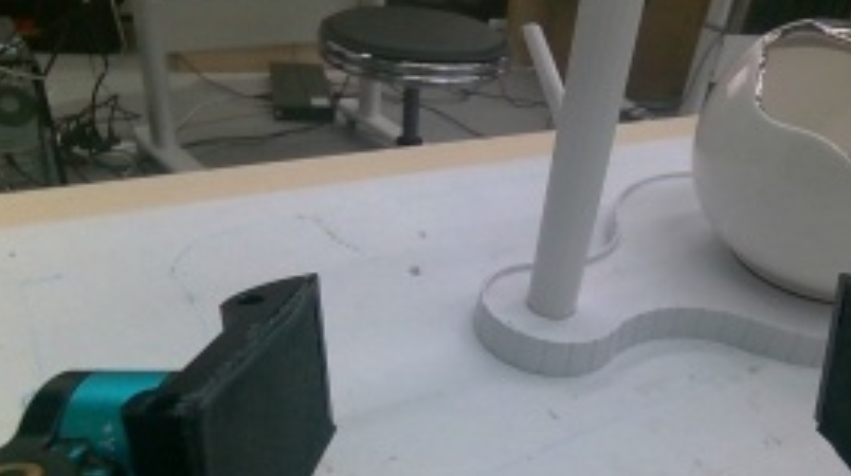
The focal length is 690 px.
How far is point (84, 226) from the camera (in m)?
0.300
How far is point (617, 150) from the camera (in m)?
0.494
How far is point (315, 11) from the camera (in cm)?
180.7
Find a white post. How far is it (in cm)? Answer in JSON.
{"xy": [604, 87], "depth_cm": 22.5}
